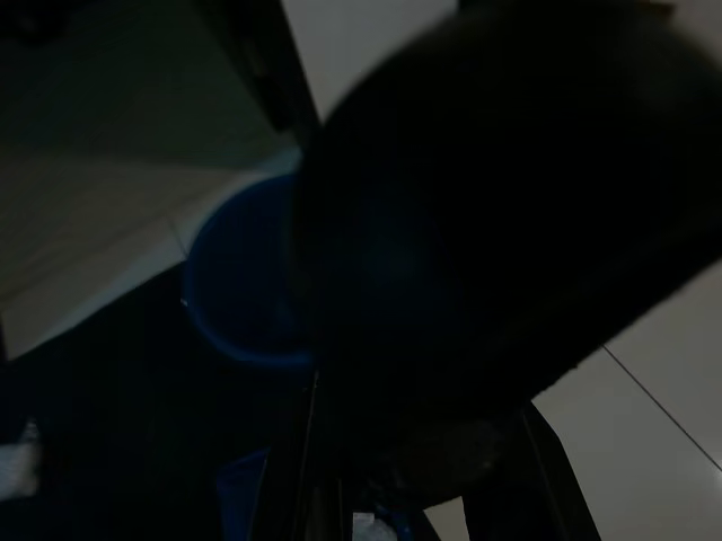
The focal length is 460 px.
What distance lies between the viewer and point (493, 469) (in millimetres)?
66

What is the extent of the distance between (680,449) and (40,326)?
1117 millimetres

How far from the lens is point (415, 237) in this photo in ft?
0.177

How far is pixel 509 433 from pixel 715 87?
52mm

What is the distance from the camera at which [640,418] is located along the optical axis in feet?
2.241

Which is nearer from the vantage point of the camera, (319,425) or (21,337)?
(319,425)

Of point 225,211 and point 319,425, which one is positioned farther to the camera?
point 225,211

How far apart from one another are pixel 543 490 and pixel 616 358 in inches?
30.58

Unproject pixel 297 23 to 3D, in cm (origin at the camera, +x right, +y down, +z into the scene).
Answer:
(-10.1, -38.9, 71.3)

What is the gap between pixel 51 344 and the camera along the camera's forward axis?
85.9 centimetres

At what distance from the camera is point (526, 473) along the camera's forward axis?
0.064 metres

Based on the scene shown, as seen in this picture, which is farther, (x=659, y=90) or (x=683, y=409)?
(x=683, y=409)

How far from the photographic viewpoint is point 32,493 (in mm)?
734

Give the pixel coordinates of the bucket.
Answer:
(243,293)

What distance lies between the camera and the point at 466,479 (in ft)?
0.216

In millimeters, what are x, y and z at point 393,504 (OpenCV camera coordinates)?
(5, 40, 77)

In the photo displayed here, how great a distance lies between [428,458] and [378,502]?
22mm

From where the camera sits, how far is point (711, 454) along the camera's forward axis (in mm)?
651
